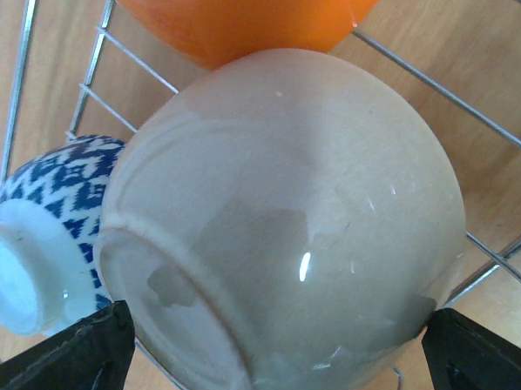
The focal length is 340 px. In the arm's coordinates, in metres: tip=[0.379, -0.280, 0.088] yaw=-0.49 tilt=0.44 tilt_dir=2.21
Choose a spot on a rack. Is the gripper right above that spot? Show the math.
Rack: at (498, 259)
Going straight down, the gripper lands at: (278, 326)
Offset right in the image ≈ 0.064 m
Offset up in the image ≈ 0.000 m
Image right, in the arm's axes = (cos(yaw), sin(yaw)) = (cos(-0.49), sin(-0.49)) = (0.882, -0.471)
Image up, in the arm's axes = (-sin(yaw), cos(yaw)) = (0.471, 0.882)
Move = offset right * image right + offset up * image up = 0.064 * (0.882, -0.471) + 0.000 * (0.471, 0.882) = (0.056, -0.030) m
Goal = tip + move = (0.379, -0.280) + (0.056, -0.030) = (0.435, -0.310) m
Distance to move = sqrt(0.056^2 + (-0.030)^2) = 0.064 m
Lined up (within 0.02 m)? 0.064 >= 0.02, so no
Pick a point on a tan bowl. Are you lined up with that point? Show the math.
Tan bowl: at (281, 242)
Going straight down, the gripper lands at: (278, 326)
Offset right in the image ≈ 0.007 m
Offset up in the image ≈ 0.033 m
Image right, in the arm's axes = (cos(yaw), sin(yaw)) = (cos(-0.49), sin(-0.49)) = (0.882, -0.471)
Image up, in the arm's axes = (-sin(yaw), cos(yaw)) = (0.471, 0.882)
Move = offset right * image right + offset up * image up = 0.007 * (0.882, -0.471) + 0.033 * (0.471, 0.882) = (0.022, 0.026) m
Goal = tip + move = (0.379, -0.280) + (0.022, 0.026) = (0.401, -0.254) m
Distance to move = sqrt(0.022^2 + 0.026^2) = 0.034 m
Lined up (within 0.02 m)? 0.034 >= 0.02, so no
